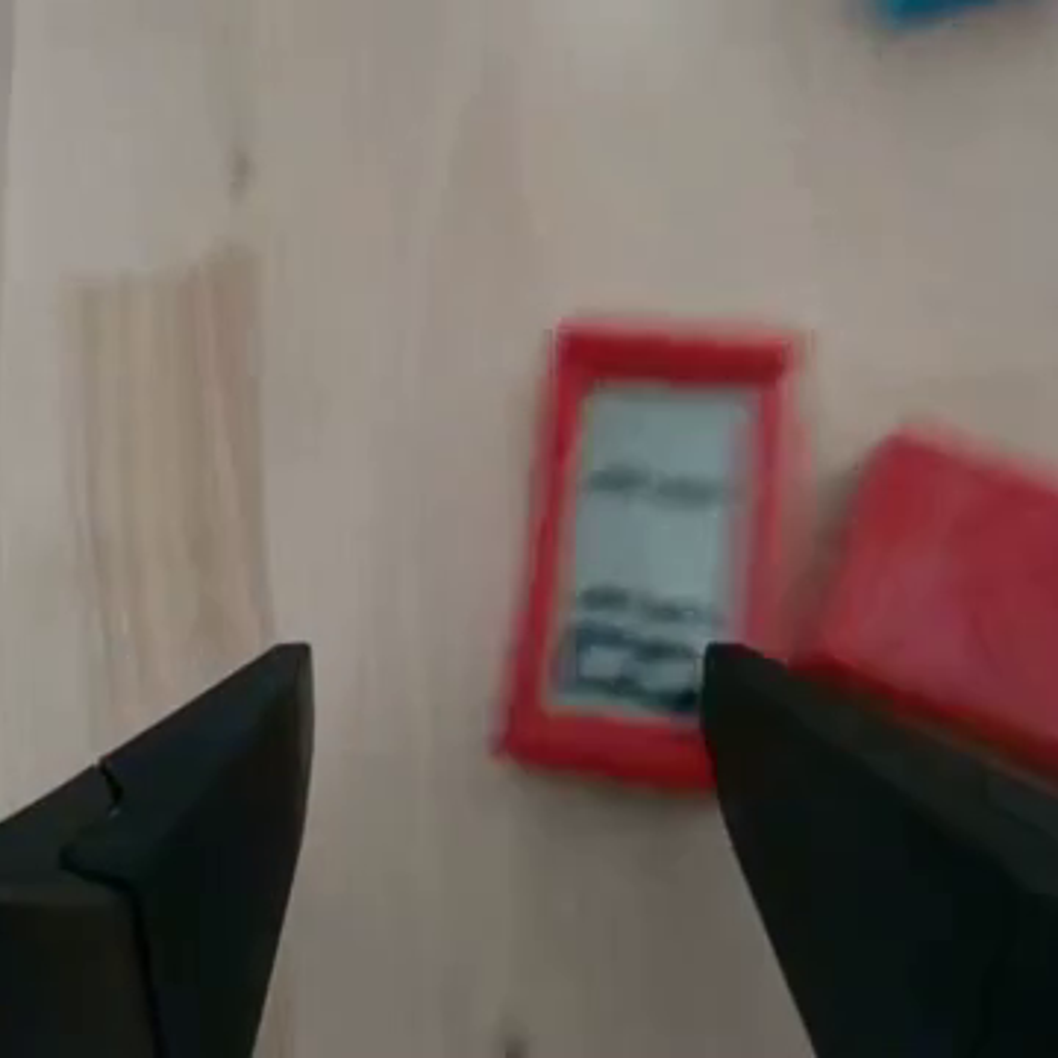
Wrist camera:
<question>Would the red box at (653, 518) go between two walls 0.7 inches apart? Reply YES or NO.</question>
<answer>NO.</answer>
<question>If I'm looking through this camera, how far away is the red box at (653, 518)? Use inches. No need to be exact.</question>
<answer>About 5 inches.</answer>
